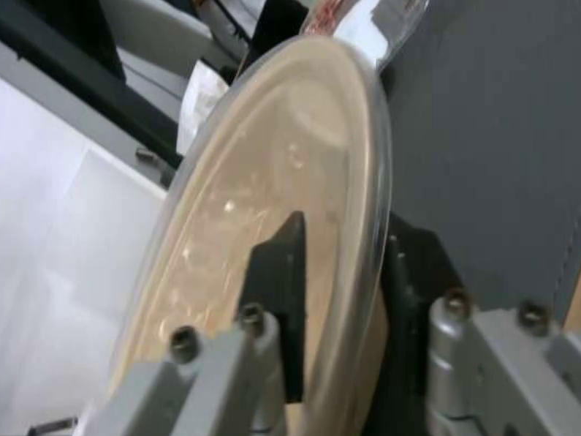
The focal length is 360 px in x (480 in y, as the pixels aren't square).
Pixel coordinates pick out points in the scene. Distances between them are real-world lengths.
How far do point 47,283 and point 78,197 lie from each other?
117 millimetres

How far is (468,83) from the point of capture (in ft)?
0.561

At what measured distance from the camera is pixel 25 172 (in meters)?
0.568

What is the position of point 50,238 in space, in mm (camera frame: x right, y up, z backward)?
(-382, -24, -585)

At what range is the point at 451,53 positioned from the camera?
0.193 metres

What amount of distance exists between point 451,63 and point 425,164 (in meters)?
0.048

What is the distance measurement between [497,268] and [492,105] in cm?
6.0

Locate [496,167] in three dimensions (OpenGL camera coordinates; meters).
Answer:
(0.083, 0.015, -0.138)

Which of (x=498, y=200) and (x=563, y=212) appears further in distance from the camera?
(x=498, y=200)

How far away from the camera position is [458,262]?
0.139 m

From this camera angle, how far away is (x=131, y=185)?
595mm

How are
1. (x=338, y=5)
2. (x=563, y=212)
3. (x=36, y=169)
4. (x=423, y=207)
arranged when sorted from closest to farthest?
(x=563, y=212) → (x=423, y=207) → (x=338, y=5) → (x=36, y=169)

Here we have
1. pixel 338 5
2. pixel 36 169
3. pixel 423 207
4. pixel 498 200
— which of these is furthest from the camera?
pixel 36 169

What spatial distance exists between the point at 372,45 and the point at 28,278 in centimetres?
60.5

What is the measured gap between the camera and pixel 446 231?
151 mm

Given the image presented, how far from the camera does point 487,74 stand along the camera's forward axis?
162 millimetres

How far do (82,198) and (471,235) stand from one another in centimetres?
60.1

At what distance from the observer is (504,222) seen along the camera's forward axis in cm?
12.7

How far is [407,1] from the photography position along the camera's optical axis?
223mm

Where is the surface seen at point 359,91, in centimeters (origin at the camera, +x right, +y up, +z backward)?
(2.6, 3.5, -13.2)

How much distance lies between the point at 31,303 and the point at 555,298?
27.49 inches

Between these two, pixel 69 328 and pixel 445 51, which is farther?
pixel 69 328

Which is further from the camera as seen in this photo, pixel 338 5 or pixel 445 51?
pixel 338 5
